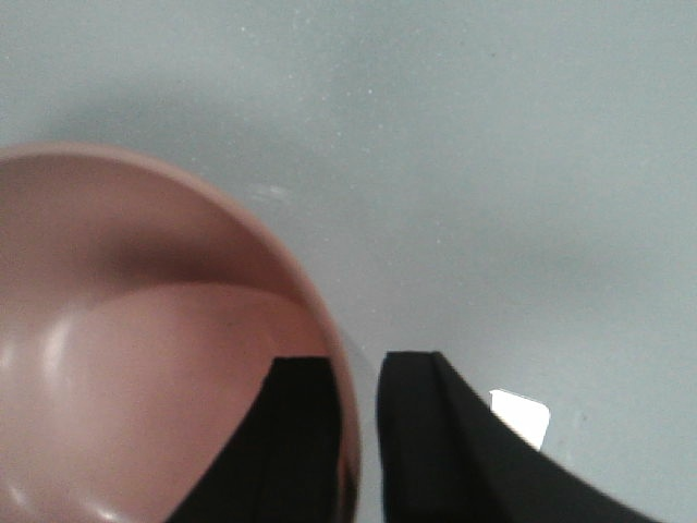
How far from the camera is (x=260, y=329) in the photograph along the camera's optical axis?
0.534ft

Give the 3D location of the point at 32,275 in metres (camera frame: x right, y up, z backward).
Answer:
(-0.089, -0.007, -0.149)

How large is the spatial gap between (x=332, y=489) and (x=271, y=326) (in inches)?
3.62

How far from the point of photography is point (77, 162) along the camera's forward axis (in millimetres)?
132

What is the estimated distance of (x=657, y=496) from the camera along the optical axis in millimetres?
157

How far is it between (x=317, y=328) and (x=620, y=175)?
0.328 feet

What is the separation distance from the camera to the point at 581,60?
15.7 centimetres

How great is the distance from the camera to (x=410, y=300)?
16.5 cm

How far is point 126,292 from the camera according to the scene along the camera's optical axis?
6.45 inches

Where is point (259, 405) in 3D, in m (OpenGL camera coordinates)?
(-0.016, -0.027, -0.093)

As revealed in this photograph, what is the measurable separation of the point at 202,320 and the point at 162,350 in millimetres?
15

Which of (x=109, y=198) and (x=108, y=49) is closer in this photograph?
(x=109, y=198)

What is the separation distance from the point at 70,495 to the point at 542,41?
0.617ft

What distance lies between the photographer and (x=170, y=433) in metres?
0.161

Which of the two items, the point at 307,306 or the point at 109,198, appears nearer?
the point at 109,198

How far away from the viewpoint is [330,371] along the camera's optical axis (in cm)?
10.5

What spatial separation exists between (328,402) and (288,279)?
0.233 ft

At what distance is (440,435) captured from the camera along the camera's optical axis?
0.291 feet

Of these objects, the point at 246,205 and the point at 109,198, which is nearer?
the point at 109,198

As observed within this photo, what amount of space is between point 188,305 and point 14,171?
0.194 feet

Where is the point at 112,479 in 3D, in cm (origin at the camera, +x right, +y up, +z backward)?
(-6.9, -6.6, -15.5)
